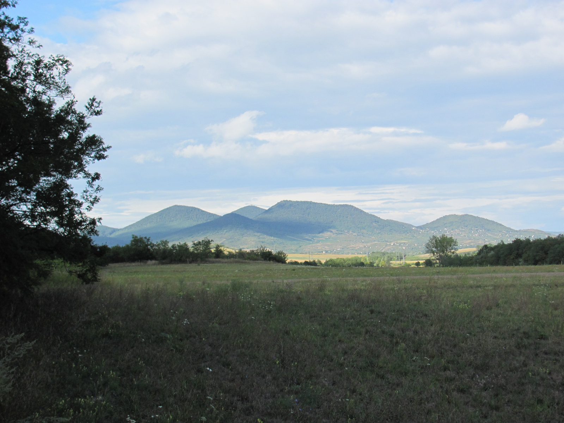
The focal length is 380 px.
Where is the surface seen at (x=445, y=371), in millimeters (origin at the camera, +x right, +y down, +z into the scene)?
(4930, 4824, 11422)

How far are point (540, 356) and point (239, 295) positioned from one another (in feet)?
38.2

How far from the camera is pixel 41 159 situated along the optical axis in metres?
10.8

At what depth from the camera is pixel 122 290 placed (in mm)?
16047

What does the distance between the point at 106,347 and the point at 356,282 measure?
16641mm

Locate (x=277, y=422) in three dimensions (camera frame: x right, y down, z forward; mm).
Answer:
(-105, 4677, 8391)

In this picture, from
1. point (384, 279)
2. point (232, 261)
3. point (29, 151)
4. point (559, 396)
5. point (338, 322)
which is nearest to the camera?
point (559, 396)

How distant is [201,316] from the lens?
13852mm

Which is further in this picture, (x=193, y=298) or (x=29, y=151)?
(x=193, y=298)

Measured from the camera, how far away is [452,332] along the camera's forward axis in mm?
13555

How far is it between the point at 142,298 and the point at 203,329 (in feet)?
13.0

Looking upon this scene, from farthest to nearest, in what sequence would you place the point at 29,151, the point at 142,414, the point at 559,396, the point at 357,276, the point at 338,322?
the point at 357,276
the point at 338,322
the point at 29,151
the point at 559,396
the point at 142,414

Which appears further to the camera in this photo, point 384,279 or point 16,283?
point 384,279

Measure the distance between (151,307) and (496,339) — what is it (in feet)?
40.9

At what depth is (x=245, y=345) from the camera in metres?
11.9

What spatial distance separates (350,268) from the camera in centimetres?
5019

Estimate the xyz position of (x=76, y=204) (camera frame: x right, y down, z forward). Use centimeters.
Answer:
(-694, -24, 1277)

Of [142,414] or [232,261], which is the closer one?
[142,414]

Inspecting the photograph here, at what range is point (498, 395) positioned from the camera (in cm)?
1013

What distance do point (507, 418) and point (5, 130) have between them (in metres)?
15.9

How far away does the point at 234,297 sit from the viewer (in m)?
16.8

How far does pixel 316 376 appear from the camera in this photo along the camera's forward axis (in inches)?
419

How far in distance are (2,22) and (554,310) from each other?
74.5 feet
